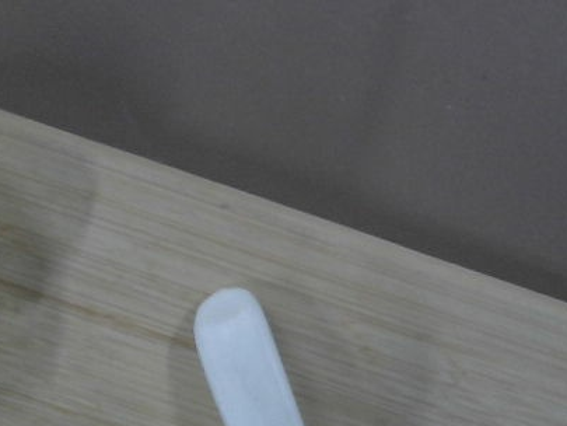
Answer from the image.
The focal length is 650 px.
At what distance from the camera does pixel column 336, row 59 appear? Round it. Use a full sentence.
Seen from the camera, pixel column 336, row 59 lies at a depth of 17 centimetres.

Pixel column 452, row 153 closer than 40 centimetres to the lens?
Yes.

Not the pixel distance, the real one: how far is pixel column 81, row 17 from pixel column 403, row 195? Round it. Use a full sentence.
From pixel column 81, row 17 to pixel column 403, row 195 it is 9 centimetres.

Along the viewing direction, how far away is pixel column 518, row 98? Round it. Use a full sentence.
Pixel column 518, row 98 is at a depth of 17 centimetres.

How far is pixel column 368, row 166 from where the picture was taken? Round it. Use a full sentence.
The camera sees pixel column 368, row 166 at a depth of 17 centimetres.

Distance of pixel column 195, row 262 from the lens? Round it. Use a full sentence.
The range from the camera to pixel column 195, row 262 is 15 centimetres.

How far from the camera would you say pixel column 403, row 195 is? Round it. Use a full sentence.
Pixel column 403, row 195 sits 17 centimetres from the camera.

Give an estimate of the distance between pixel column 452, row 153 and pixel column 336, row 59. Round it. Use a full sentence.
From pixel column 452, row 153 to pixel column 336, row 59 it is 4 centimetres.

